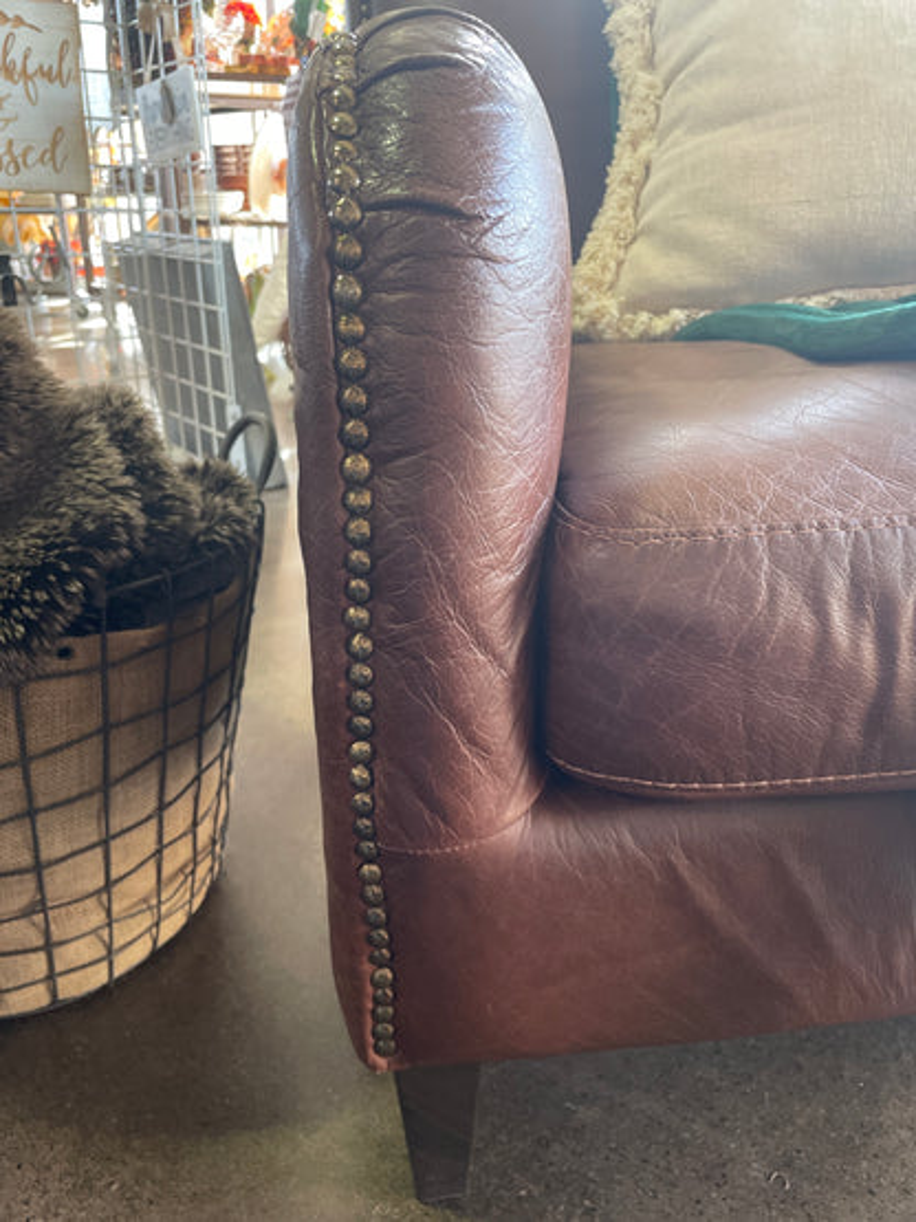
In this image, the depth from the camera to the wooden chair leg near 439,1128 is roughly ninety-seven centimetres.
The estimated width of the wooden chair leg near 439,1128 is five centimetres.
